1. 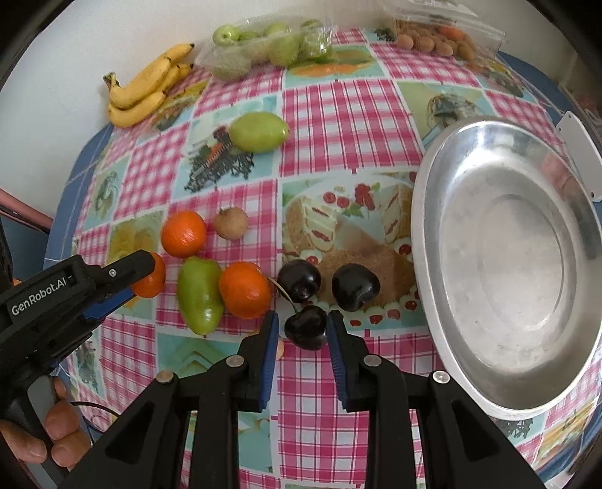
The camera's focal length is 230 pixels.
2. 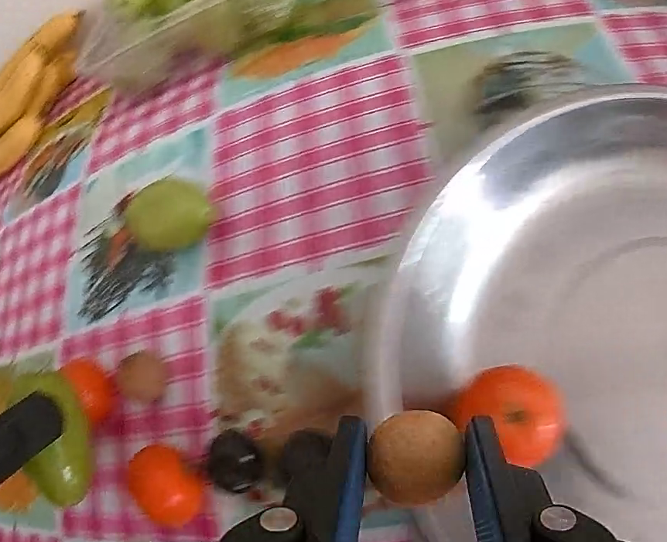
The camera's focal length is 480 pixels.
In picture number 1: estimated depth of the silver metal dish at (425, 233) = 11.8 cm
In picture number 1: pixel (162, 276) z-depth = 15.4 cm
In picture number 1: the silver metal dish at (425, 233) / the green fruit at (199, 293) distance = 14.5 cm
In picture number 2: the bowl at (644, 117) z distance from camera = 16.8 cm
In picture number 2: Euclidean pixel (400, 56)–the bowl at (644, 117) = 14.6 cm
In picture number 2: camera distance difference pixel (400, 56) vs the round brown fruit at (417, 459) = 15.6 cm
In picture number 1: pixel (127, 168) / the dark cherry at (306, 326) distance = 34.5 cm
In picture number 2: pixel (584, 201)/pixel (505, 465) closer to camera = pixel (505, 465)
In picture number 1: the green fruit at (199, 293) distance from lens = 14.1 cm
